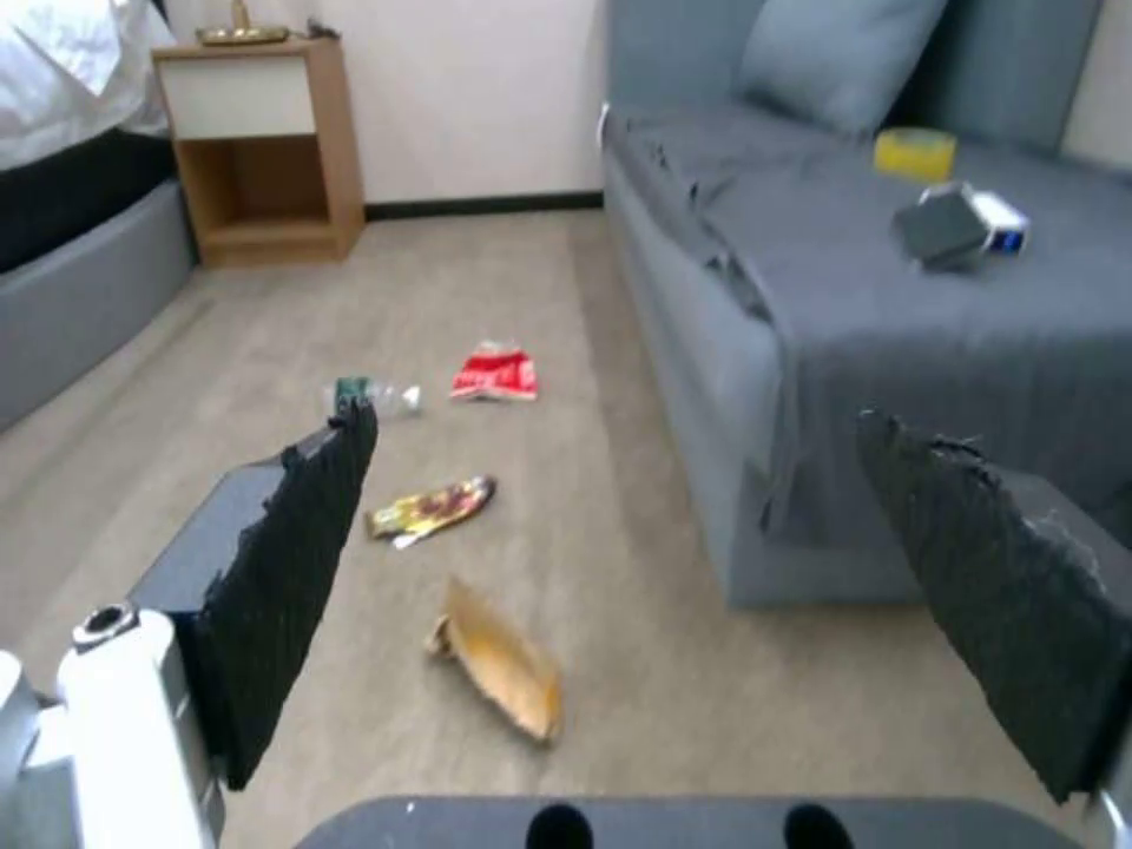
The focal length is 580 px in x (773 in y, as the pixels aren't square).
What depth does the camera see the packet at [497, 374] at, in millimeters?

1138 mm

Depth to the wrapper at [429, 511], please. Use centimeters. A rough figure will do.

88 cm

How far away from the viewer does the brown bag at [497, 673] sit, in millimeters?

651 mm

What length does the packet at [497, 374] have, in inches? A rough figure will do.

6 in

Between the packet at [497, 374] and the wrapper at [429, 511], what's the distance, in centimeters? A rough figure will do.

32 cm

